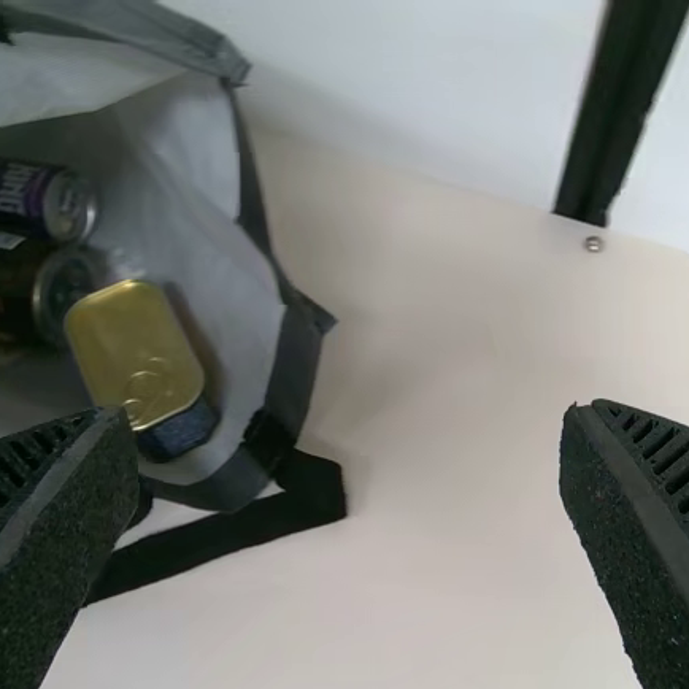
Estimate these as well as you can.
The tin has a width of 5.8cm.
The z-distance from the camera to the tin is 34.3cm.
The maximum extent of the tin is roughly 10.8cm.
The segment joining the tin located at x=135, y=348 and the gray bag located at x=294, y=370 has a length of 9.3cm.
